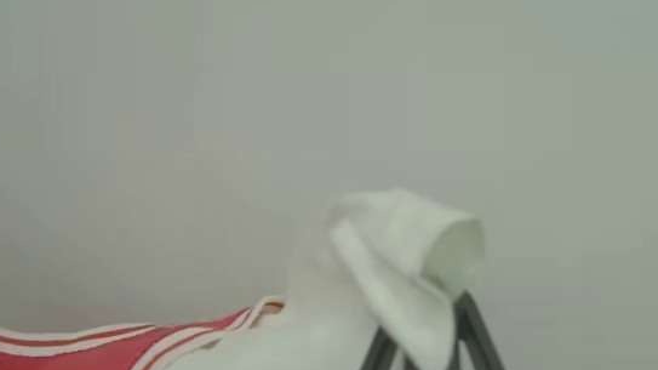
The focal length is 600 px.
What distance is the spot at pixel (312, 152) from the camera at? [millimeters] -> 296 millimetres
Need depth of the spot at pixel (571, 274) from the camera. [millimeters] -> 268 millimetres
depth from camera for the spot at pixel (138, 127)
[millimeters] -> 323 millimetres
Does the spot at pixel (375, 151) lie beyond 130 millimetres of the camera? (Y/N) -> Y
Can you tell me whether the spot at pixel (576, 331) or the spot at pixel (275, 283) is closer to the camera? -> the spot at pixel (576, 331)
Checking: how far is the spot at pixel (625, 357) from my camera right now? [millimeters] -> 269 millimetres
Say how far the spot at pixel (576, 331) is from the spot at pixel (625, 357). [millimeters] -> 28 millimetres
So how far is the spot at pixel (312, 152) from the spot at pixel (375, 151)? [millimeters] -> 31 millimetres
